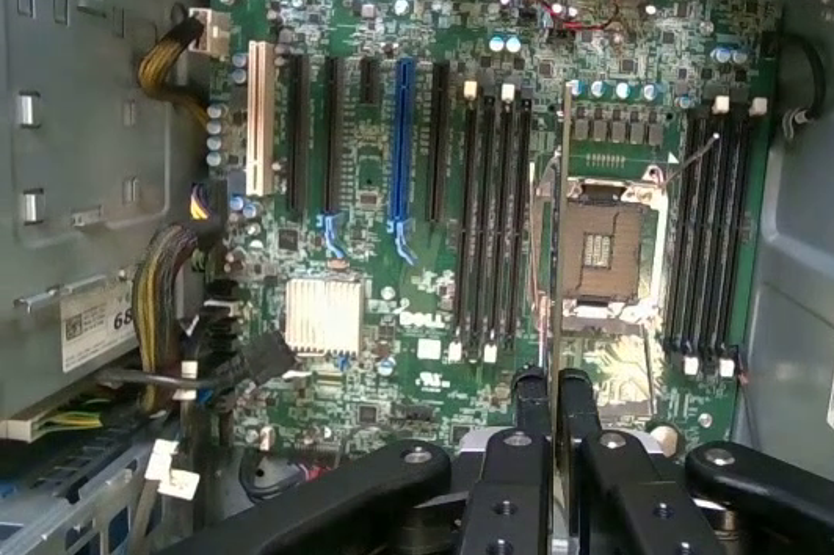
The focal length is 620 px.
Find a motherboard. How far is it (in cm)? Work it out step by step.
Position in the image: (453, 171)
Endpoints: (228, 215), (760, 205)
Span in the image = √((760 - 228)² + (215 - 205)²) = 532 px
Physical span ≈ 30.6 cm
Depth = focal length × physical span / span in the image = 620 × 30.6 / 532 = 35.7 cm
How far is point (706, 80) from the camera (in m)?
0.345
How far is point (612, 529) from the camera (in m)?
0.090
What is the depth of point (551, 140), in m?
0.353
